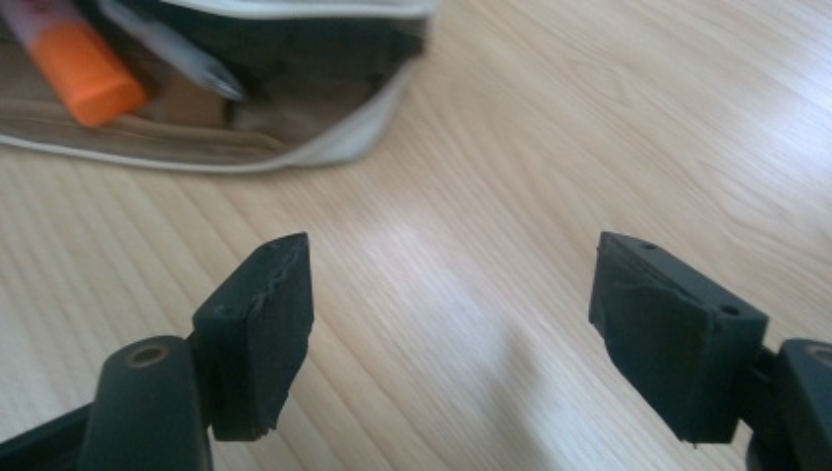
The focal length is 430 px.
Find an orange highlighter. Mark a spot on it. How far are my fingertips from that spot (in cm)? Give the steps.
Where the fingertips would meet: pixel (449, 260), depth ~ 11.2 cm
Orange highlighter: pixel (99, 91), depth ~ 15.5 cm
Forward = object depth - fingertip depth = 15.5 - 11.2 = 4.3 cm
Right of the fingertips ~ -12.5 cm
Down from the fingertips ~ -5.9 cm
Distance = sqrt(forward**2 + right**2 + down**2) = sqrt(4.3**2 + (-12.5)**2 + (-5.9)**2) = 14.5 cm
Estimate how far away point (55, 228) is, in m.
0.153
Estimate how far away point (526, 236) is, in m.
0.155
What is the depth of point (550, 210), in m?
0.160
